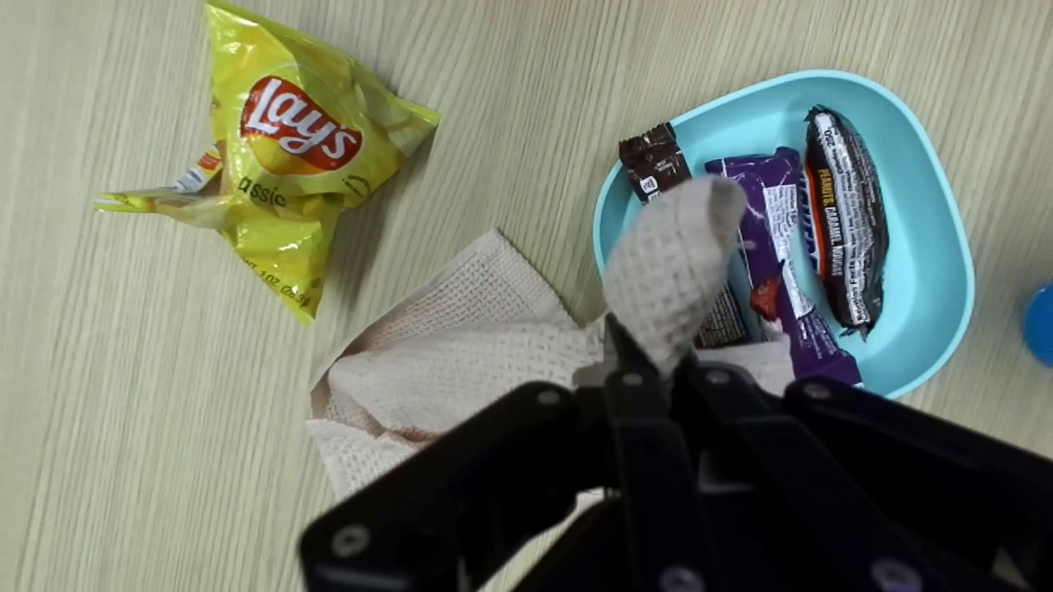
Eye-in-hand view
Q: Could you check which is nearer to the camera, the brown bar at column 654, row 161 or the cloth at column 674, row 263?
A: the cloth
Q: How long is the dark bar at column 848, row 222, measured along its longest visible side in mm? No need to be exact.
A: 126 mm
